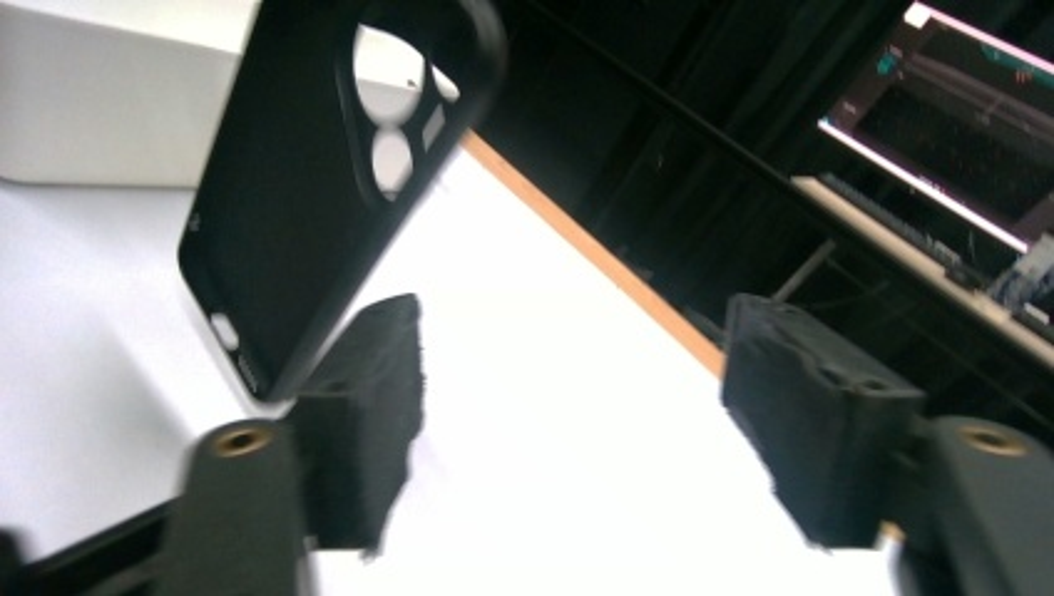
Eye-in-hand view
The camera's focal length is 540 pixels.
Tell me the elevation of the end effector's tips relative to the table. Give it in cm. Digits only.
15.6

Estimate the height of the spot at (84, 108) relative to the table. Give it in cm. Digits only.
5.0

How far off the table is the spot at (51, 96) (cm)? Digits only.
5.4

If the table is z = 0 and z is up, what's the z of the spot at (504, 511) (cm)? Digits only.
0.0

